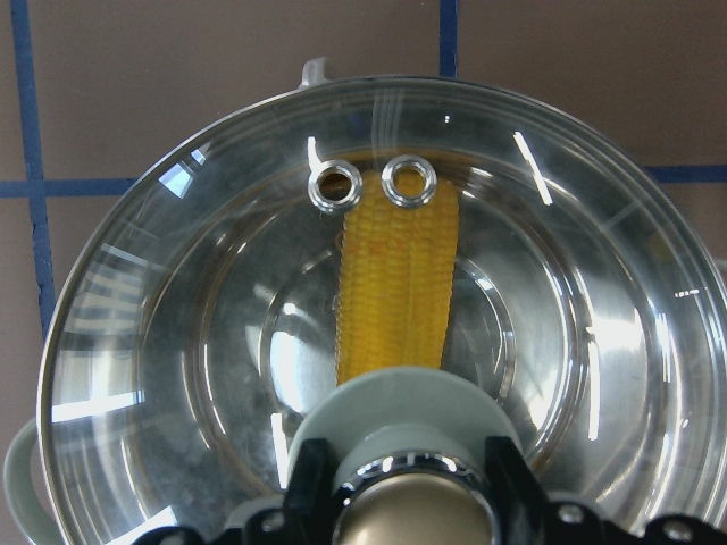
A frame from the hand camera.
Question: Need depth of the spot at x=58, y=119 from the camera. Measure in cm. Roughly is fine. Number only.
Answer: 30

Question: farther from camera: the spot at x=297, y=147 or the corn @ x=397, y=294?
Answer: corn @ x=397, y=294

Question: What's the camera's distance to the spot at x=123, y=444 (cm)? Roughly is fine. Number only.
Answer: 20

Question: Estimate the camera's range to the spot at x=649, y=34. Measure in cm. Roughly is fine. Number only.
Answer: 29

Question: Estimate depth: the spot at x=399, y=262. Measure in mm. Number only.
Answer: 219

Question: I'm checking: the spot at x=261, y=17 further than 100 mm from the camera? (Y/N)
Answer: Y

